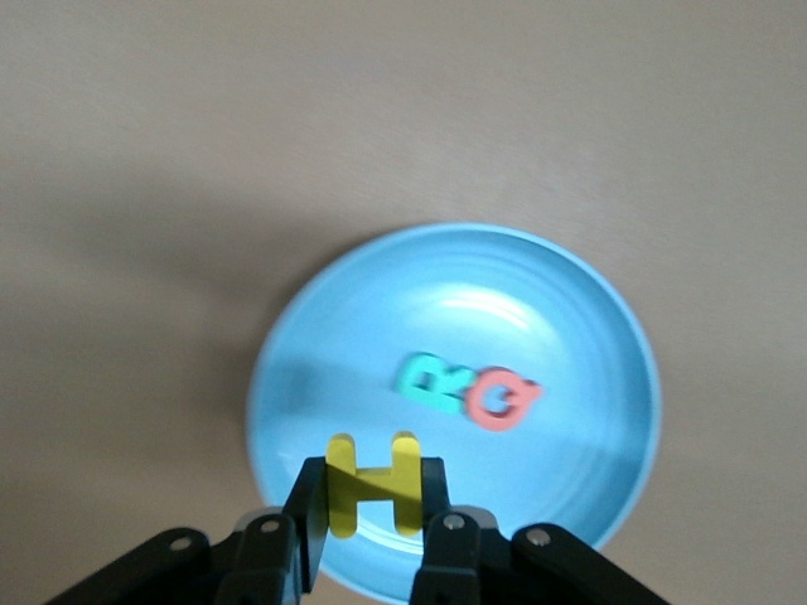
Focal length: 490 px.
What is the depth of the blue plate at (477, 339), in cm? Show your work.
True span ≈ 19.0 cm
Edge pixels: (263, 346), (660, 404)
Span in the image = √((660 − 263)² + (404 − 346)²) = 401 px
Depth = focal length × true span ÷ span in the image = 490 × 19.0 ÷ 401 = 23.2 cm
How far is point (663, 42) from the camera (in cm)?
23.1
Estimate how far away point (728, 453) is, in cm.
27.0
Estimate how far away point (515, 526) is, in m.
0.260
